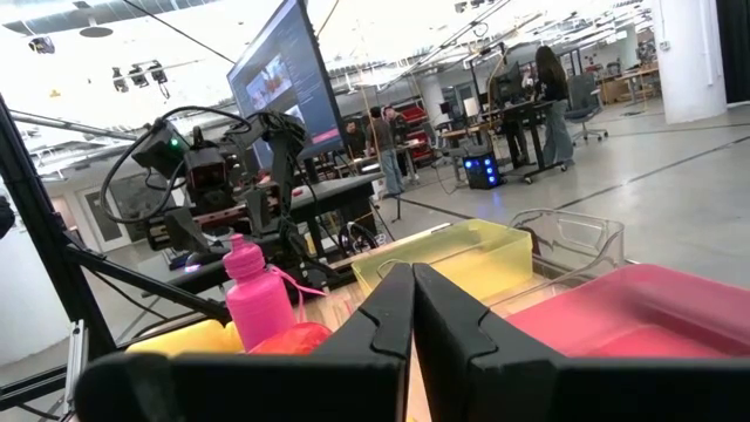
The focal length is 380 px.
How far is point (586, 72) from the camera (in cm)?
555.9
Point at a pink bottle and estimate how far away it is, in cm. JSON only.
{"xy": [259, 304], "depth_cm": 43.0}
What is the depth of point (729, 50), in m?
4.866
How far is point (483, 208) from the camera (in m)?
4.232
